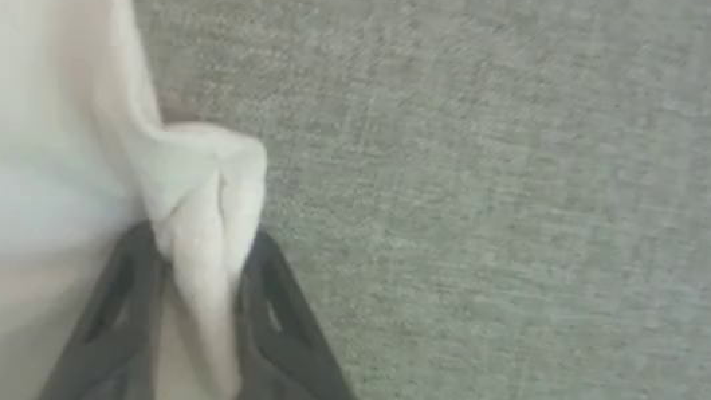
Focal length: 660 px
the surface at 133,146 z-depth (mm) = 84
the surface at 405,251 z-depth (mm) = 105
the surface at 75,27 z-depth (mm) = 80
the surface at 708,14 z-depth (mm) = 122
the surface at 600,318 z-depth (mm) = 125
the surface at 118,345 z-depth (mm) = 71
